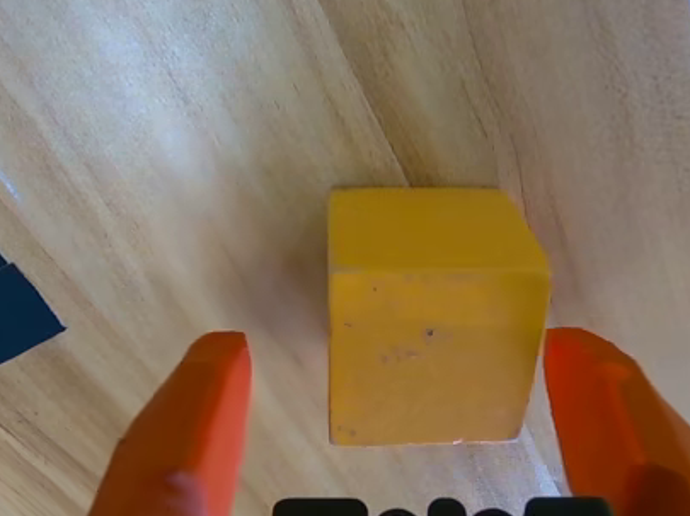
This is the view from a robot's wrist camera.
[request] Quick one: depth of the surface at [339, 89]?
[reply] Maybe 13.7 centimeters.
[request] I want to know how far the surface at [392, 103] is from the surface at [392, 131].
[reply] Around 0.6 centimeters.
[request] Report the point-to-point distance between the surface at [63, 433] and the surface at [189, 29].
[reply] The distance is about 10.8 centimeters.
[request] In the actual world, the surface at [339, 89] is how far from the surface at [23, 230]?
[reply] 7.5 centimeters or so.
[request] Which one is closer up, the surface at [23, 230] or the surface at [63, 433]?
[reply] It's the surface at [23, 230].
